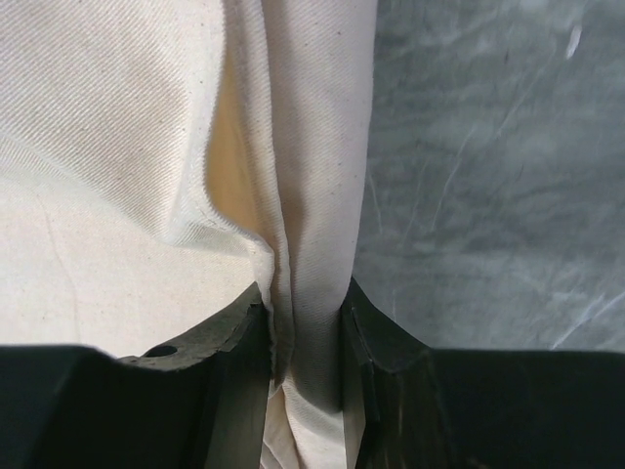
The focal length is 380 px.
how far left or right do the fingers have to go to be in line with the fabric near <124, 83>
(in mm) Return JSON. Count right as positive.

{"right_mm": -65}

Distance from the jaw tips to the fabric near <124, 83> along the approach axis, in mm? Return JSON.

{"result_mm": 46}

